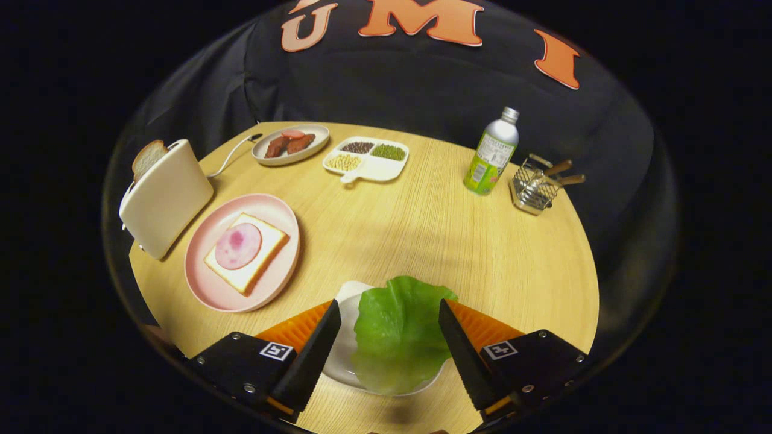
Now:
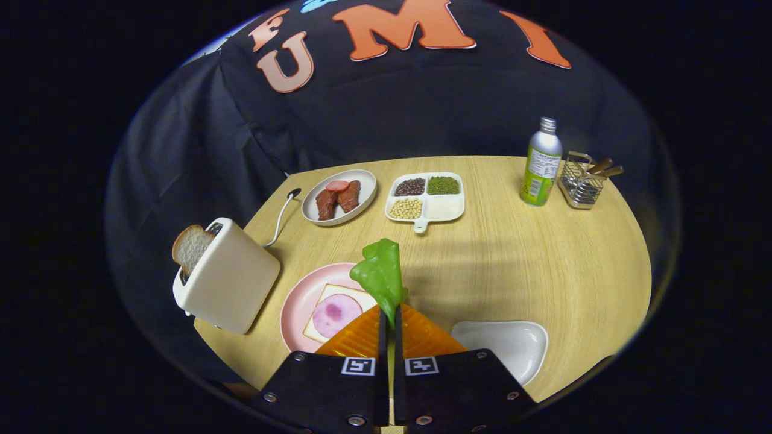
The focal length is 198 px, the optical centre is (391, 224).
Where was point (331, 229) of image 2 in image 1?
[270, 169]
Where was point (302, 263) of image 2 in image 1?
[232, 194]
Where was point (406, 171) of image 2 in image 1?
[362, 135]
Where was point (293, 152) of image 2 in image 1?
[272, 104]
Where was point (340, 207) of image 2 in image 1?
[286, 152]
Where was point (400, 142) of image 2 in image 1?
[371, 113]
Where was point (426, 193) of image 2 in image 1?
[369, 154]
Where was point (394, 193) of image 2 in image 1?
[340, 148]
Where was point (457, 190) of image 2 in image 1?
[400, 158]
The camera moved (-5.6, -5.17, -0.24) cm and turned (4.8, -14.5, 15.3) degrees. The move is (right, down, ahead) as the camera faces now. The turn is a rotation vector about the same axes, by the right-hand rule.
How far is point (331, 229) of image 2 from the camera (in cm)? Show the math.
Same point in image 1: (270, 169)
Lens distortion: too large to triangulate
Depth by eye ≈ 42.3 cm
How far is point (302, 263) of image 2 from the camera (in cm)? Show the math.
Same point in image 1: (232, 194)
Lens distortion: too large to triangulate
Depth by eye ≈ 37.8 cm
